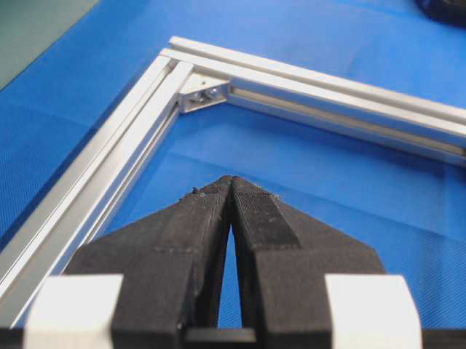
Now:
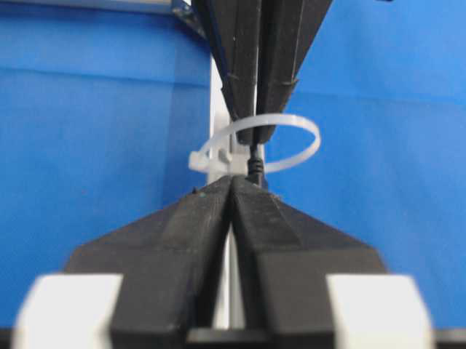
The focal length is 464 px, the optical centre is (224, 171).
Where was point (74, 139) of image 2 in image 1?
hidden
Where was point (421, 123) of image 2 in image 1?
out of view
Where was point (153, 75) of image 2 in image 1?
[448, 231]
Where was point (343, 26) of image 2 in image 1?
out of view
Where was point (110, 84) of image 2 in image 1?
[404, 232]
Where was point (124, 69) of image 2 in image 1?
[417, 217]
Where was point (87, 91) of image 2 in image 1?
[382, 235]
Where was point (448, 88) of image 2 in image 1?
out of view
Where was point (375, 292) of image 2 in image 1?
on the gripper
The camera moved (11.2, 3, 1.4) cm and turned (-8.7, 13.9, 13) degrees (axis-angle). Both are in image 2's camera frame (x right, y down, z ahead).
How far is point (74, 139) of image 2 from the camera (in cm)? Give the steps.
Same point in image 1: hidden, so can't triangulate
Estimated depth ~ 26.3 cm
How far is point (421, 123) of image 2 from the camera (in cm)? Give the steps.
Same point in image 1: out of view, so can't triangulate
Estimated depth ~ 30.4 cm
